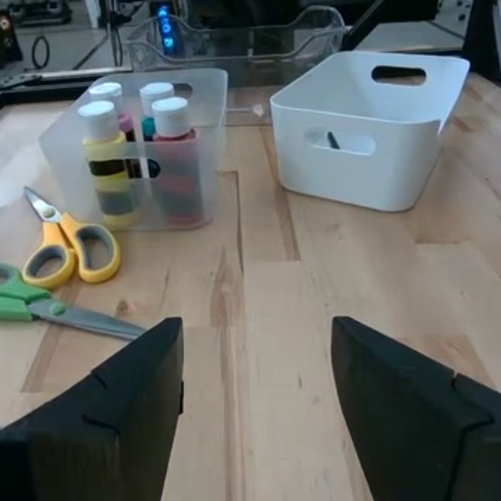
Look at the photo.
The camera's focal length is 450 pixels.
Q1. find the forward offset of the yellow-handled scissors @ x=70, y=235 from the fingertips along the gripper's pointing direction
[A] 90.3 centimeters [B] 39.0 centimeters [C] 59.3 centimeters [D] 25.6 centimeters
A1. D

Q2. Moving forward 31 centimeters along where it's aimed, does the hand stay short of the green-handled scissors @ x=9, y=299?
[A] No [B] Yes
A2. A

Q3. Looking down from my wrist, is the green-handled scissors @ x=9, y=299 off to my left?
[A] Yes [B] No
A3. A

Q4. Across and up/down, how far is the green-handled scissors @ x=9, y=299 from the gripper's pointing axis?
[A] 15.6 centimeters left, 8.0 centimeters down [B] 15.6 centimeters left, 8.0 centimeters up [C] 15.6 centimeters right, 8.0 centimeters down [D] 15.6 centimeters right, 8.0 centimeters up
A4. A

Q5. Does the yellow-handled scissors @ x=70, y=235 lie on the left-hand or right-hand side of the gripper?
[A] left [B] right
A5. A

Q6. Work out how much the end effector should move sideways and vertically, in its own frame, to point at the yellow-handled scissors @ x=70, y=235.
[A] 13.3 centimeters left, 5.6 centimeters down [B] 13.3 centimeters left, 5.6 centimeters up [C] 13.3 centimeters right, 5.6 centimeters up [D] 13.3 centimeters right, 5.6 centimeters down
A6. A

